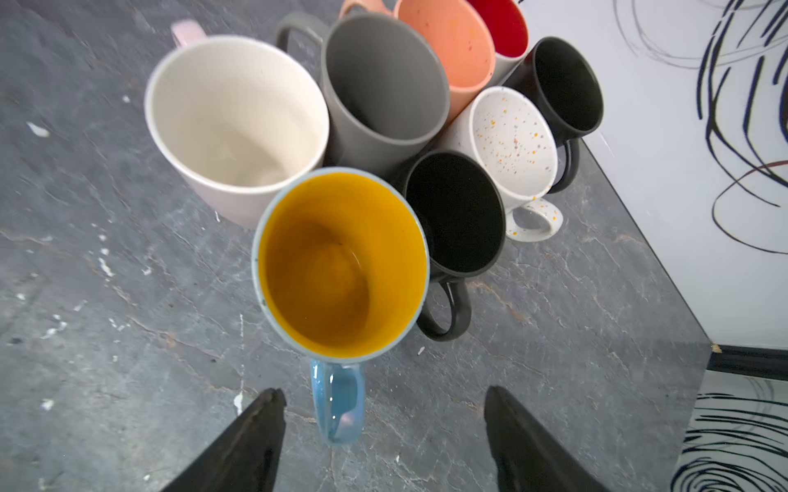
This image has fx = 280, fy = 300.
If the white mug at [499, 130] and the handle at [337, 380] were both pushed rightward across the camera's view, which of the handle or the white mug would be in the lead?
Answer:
the white mug
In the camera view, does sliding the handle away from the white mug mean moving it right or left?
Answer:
left
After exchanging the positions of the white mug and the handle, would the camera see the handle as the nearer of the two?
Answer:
no
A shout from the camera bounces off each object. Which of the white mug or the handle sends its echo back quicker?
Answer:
the handle
